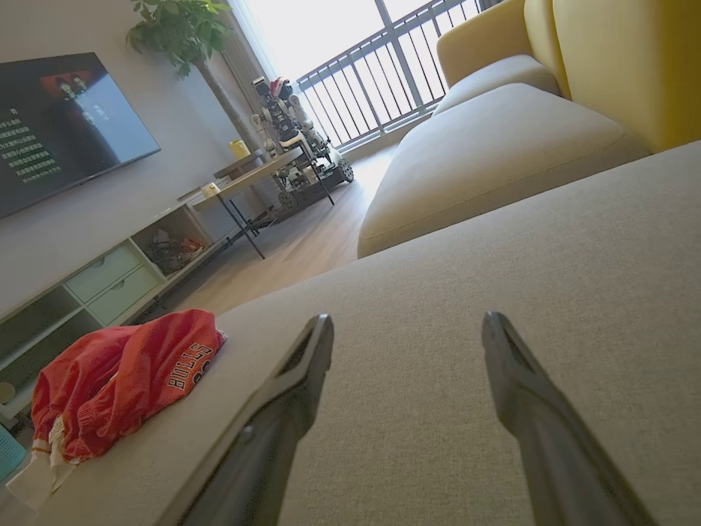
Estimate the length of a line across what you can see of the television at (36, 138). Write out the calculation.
Real size ≈ 79.9 cm
Endpoints: (4, 63), (60, 193)
Apparent size = √((60 - 4)² + (193 - 63)²) = 142 px
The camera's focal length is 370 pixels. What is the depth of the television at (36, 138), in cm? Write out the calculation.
Depth = focal length · real size / apparent size = 370 · 79.9 / 142 = 208.2 cm
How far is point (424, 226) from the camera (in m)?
0.716
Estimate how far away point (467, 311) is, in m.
0.306
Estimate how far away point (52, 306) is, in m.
1.878
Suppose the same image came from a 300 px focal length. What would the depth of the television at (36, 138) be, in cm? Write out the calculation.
Depth = focal length · real size / apparent size = 300 · 79.9 / 142 = 168.8 cm
